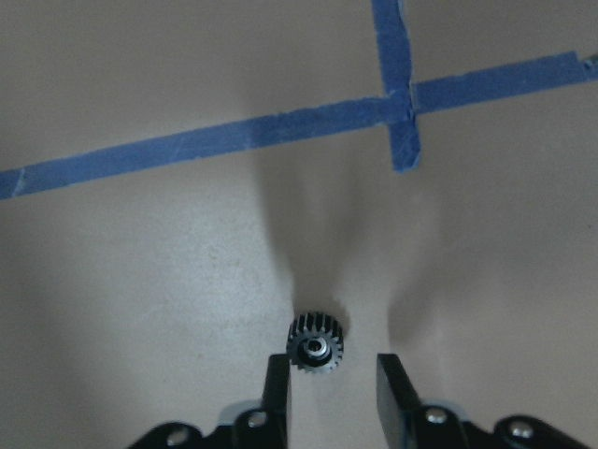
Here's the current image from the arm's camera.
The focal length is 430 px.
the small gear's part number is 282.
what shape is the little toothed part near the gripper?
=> it's a short cylinder with teeth around the outside and a hole in the middle.
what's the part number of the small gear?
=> the small gear's part number is 282.
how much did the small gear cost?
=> i can't tell the price of the gear from a photo.
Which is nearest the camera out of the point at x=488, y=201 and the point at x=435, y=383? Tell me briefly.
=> Closer: the point at x=488, y=201
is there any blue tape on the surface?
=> yes, there is
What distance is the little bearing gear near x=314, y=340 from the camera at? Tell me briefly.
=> That's 16.4 cm.
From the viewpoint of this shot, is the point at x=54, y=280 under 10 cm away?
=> No
